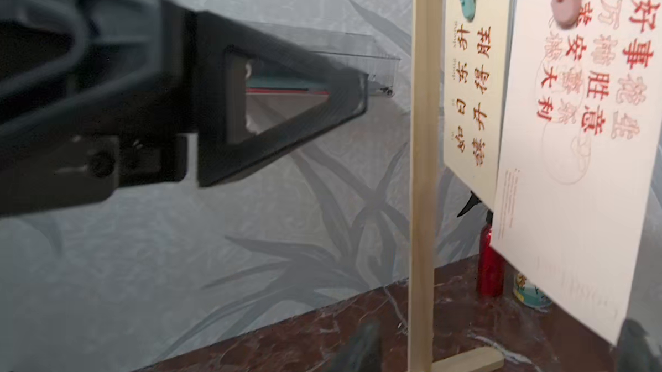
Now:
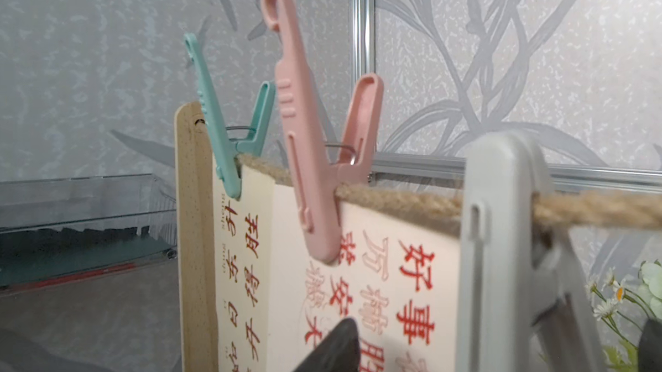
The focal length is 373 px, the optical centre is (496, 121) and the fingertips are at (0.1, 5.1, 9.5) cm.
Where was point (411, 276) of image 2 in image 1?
[638, 22]
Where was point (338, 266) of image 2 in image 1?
[576, 27]
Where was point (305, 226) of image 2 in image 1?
out of view
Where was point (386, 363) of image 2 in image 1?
[610, 83]
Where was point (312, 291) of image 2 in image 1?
[550, 50]
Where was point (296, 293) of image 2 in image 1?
[534, 59]
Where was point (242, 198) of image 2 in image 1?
[475, 19]
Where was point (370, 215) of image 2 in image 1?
out of view
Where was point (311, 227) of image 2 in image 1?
out of view
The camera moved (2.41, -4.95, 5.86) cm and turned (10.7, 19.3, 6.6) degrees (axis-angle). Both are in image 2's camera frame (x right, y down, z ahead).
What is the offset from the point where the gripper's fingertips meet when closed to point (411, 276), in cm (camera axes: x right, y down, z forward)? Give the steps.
In image 1: (638, 22)
Lens distortion: small, but non-square pixels can throw off triangulation
Depth by eye ≈ 9.7 cm
Right of the camera ≈ -2.2 cm
Down from the camera ≈ 3.8 cm
From the fingertips = (right, down, depth) − fingertips = (-2.2, 3.8, 9.7) − (0.1, 5.1, 9.5) = (-2.3, -1.3, 0.2) cm
Is that point where the fingertips would close? maybe
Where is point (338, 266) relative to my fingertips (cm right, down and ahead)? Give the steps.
In image 1: (576, 27)
Lens distortion: small, but non-square pixels can throw off triangulation
Depth by eye ≈ 11.8 cm
Right of the camera ≈ -5.0 cm
Down from the camera ≈ 4.3 cm
From the fingertips = (right, down, depth) − fingertips = (-5.0, 4.3, 11.8) − (0.1, 5.1, 9.5) = (-5.1, -0.8, 2.3) cm
Is that point where the fingertips would close? no
